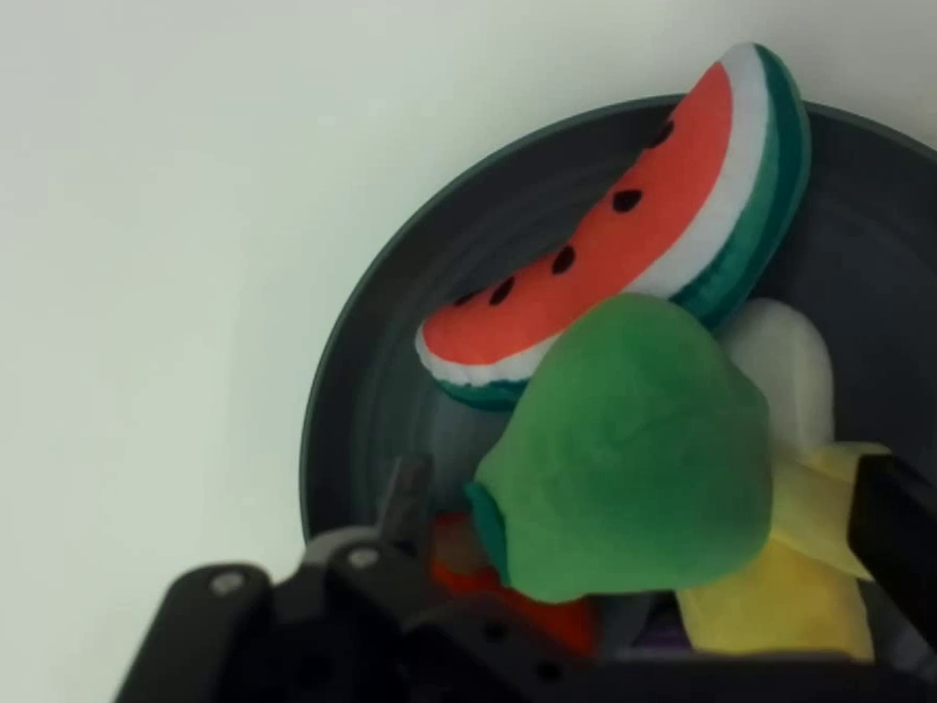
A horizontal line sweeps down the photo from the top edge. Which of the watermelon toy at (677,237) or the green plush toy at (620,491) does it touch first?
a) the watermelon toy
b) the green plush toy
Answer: a) the watermelon toy
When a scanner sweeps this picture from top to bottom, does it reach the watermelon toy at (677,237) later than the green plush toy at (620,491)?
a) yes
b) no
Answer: b) no
